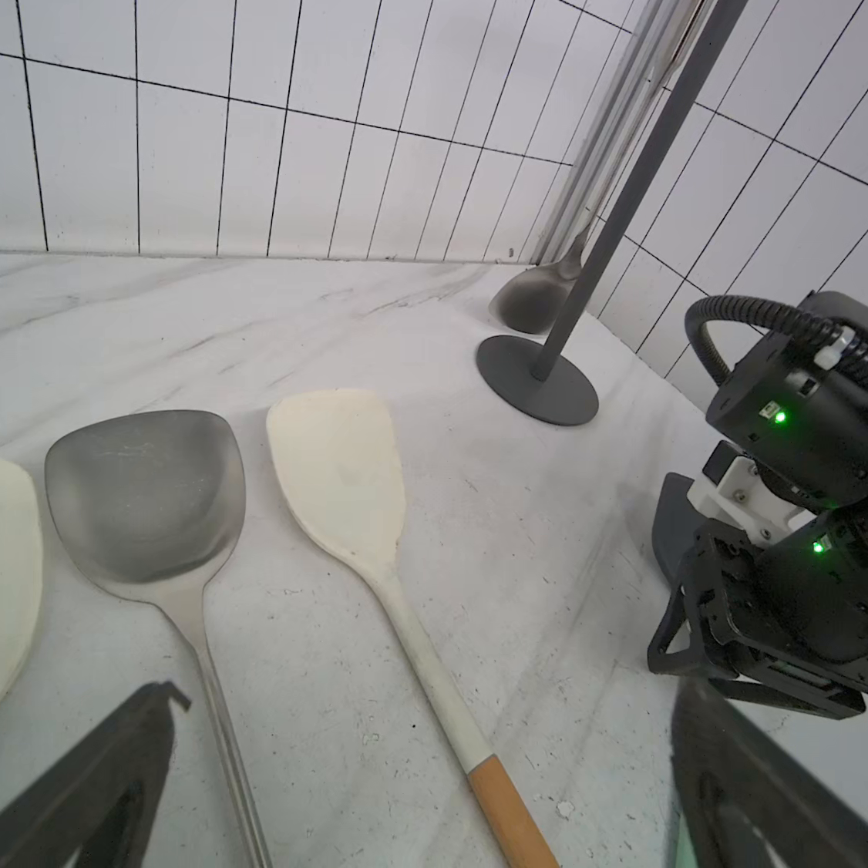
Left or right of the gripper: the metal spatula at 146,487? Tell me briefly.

Looks like left.

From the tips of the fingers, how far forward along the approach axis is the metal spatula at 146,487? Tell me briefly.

169 mm forward.

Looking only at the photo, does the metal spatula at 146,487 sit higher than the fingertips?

Yes.

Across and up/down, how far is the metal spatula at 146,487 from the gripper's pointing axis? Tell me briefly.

Move the gripper 137 mm left and 75 mm down.

